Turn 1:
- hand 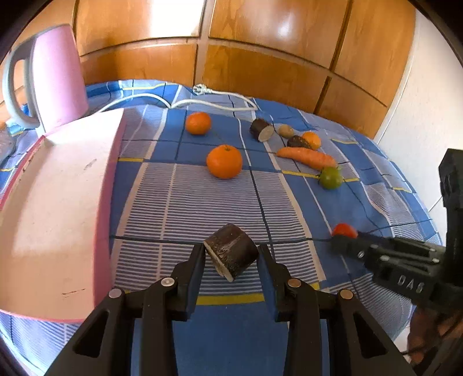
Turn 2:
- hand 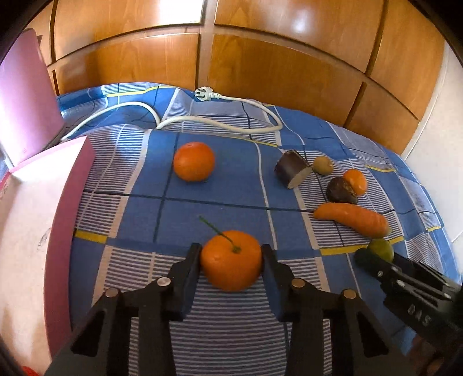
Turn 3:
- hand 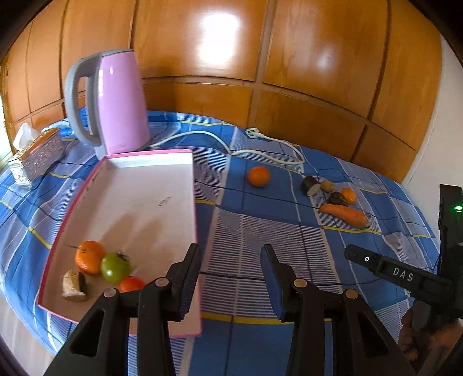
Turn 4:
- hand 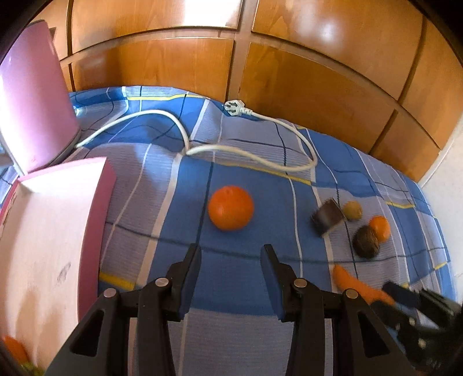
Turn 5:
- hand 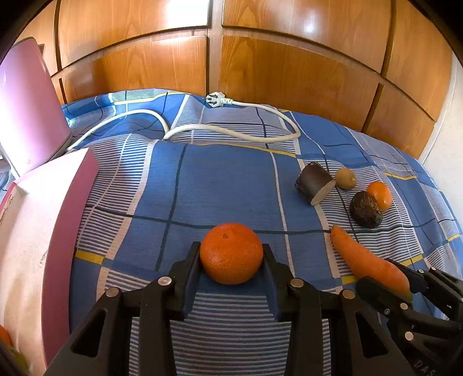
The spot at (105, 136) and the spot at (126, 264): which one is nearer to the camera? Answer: I'd say the spot at (126, 264).
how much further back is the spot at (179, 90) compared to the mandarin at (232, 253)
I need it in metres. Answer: About 0.193 m.
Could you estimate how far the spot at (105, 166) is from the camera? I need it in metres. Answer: Estimated at 0.161 m.
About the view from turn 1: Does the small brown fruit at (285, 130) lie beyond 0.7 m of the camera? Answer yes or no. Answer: No.
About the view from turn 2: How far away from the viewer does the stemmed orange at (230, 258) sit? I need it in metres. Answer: It's roughly 0.094 m from the lens.
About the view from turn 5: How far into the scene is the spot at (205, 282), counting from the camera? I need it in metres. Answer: 0.104 m, roughly.
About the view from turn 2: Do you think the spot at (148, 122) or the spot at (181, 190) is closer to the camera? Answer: the spot at (181, 190)
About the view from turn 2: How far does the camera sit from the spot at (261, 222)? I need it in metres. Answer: Approximately 0.149 m.
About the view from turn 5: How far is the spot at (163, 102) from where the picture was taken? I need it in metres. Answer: Estimated at 0.268 m.
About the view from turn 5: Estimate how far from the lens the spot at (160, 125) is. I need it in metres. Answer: It's 0.239 m away.
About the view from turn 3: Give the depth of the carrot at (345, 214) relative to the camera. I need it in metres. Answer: I'd estimate 0.272 m.
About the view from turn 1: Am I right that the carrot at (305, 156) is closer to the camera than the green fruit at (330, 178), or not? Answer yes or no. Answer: No.
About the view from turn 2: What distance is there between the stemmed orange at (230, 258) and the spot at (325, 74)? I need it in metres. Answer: Best guess: 0.416 m.
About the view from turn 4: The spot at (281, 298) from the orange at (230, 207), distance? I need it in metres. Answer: Around 0.084 m, point to point.
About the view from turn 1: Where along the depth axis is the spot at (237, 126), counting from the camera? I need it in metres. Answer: About 0.290 m.
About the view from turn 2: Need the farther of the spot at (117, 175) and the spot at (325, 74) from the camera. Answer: The spot at (325, 74) is deeper.
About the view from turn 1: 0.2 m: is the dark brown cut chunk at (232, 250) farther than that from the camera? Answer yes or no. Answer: No.
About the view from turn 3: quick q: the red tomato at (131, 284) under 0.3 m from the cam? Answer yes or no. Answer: Yes.
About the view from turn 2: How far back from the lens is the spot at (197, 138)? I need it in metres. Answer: Its depth is about 0.191 m.
